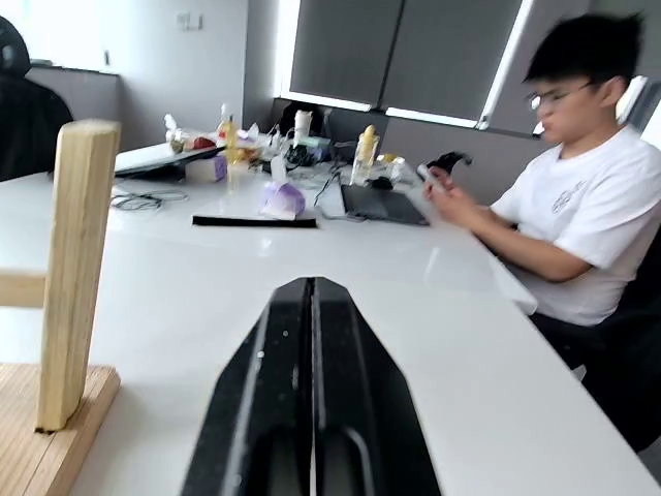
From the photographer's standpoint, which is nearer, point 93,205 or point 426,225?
point 93,205

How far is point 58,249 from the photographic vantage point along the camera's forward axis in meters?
0.194

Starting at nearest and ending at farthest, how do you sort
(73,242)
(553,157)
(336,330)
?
(336,330) → (73,242) → (553,157)

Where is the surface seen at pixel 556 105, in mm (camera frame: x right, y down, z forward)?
(590, -404, 783)

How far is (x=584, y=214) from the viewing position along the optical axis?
30.48 inches

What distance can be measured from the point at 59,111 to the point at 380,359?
1141 millimetres

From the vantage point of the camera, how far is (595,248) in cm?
75.4

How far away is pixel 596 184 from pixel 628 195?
2.86 inches

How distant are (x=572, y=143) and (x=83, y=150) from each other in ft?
3.504

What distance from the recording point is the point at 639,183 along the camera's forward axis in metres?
0.699

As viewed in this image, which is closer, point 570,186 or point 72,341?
point 72,341

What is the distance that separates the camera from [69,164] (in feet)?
0.591

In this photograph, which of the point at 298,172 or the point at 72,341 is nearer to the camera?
the point at 72,341

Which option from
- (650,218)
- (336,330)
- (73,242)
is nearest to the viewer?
(336,330)

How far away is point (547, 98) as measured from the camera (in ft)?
2.588

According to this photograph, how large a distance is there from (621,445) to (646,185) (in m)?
0.667

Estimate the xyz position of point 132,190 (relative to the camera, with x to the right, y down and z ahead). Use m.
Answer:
(-0.469, -0.192, 0.789)

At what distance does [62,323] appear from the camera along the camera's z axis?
0.675 ft

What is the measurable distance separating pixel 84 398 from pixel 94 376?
0.028m

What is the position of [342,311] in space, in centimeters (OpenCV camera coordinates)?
(0.5, 1.0, 7.3)

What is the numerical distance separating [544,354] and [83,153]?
56.1 cm

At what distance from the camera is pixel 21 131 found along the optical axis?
0.775 meters

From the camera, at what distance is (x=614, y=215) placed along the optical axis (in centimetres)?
72.4
